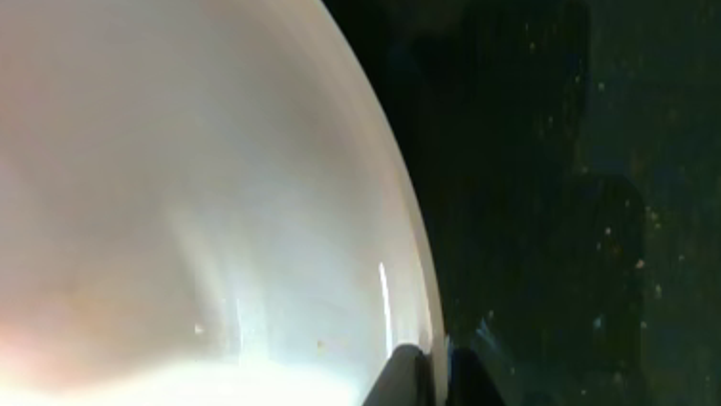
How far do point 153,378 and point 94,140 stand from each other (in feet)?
0.145

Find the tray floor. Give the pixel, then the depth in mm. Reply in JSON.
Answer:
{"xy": [653, 190], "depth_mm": 106}

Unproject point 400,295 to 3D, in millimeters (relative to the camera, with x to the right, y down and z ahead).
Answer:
(7, 15, 106)

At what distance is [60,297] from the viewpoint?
0.122 meters

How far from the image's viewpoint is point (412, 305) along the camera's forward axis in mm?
105

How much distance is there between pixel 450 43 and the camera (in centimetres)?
10.8

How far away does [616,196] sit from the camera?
10.8 centimetres

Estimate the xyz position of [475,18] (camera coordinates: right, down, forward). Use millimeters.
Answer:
(20, -33, 106)

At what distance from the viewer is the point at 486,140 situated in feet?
0.364

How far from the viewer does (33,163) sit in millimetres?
117

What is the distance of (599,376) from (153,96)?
9.6 centimetres

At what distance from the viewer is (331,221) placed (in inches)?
4.26

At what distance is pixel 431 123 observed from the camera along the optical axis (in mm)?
112

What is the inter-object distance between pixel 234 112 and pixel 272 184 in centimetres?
1.4

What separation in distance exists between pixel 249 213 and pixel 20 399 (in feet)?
0.192
